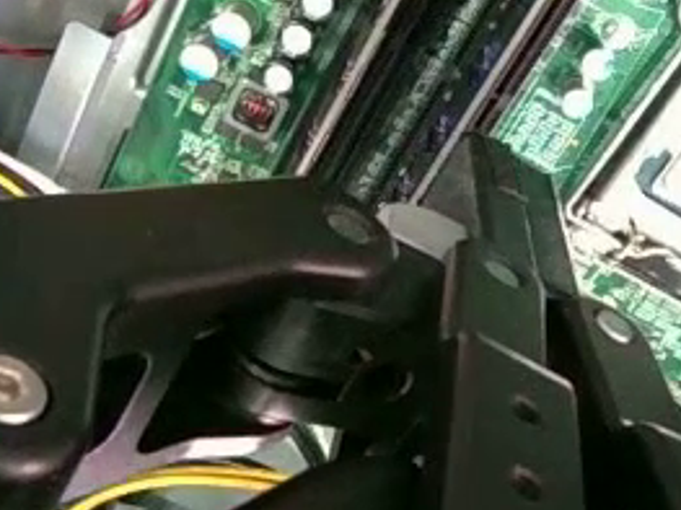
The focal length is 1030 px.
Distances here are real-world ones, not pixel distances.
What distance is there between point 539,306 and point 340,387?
0.03 metres

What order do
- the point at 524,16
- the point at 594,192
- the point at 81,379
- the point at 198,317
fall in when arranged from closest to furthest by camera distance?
the point at 81,379 → the point at 198,317 → the point at 524,16 → the point at 594,192

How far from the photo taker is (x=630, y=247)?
22.3 centimetres

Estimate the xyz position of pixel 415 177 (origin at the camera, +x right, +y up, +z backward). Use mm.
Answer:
(16, 16, -218)

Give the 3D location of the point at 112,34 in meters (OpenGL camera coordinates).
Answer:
(-0.049, 0.047, -0.225)

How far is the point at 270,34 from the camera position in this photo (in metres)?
0.21

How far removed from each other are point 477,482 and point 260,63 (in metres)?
0.15

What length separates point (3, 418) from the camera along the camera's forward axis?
0.241 feet

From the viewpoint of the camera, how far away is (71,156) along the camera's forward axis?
0.24 m

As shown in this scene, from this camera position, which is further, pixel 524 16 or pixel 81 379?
pixel 524 16

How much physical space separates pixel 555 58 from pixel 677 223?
0.04 m

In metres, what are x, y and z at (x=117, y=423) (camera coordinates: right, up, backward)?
(-0.021, -0.016, -0.100)

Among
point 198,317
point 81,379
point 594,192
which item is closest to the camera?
point 81,379

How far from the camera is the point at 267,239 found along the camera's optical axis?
10.9 cm

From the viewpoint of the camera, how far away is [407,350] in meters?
0.12

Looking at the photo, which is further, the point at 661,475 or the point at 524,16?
the point at 524,16

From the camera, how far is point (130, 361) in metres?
0.10

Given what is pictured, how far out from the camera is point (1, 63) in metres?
0.24

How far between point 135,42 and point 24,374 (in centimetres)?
16.1

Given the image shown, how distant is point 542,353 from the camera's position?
111mm

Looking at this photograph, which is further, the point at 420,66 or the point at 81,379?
the point at 420,66

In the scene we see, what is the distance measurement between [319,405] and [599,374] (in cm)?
3.2

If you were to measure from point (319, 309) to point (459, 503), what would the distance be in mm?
37
